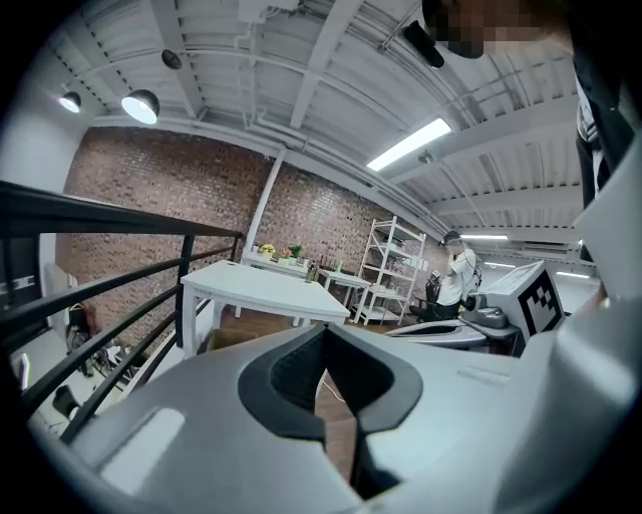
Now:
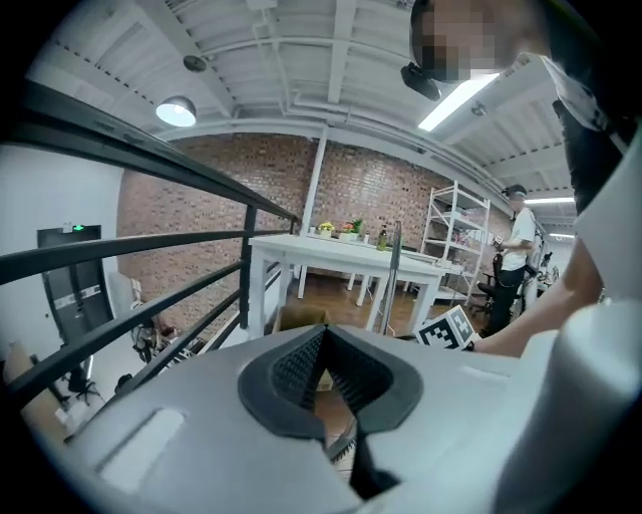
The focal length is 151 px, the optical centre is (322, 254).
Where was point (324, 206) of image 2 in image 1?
[270, 225]
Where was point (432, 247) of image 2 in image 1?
[369, 272]
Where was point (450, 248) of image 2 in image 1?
[384, 275]
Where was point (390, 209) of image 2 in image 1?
[333, 235]
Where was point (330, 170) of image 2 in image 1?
[281, 191]
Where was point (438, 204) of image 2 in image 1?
[378, 234]
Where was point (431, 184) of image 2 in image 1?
[374, 215]
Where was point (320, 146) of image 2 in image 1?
[275, 166]
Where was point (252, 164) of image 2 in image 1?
[205, 172]
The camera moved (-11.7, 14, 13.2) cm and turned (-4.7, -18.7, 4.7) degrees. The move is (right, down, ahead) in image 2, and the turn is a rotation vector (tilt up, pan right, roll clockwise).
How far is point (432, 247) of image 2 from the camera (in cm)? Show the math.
In image 1: (369, 272)
Lens distortion: too large to triangulate
Depth ~ 246.7 cm
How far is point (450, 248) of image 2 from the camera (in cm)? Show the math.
In image 1: (384, 275)
Lens distortion: too large to triangulate
Depth ~ 247.5 cm
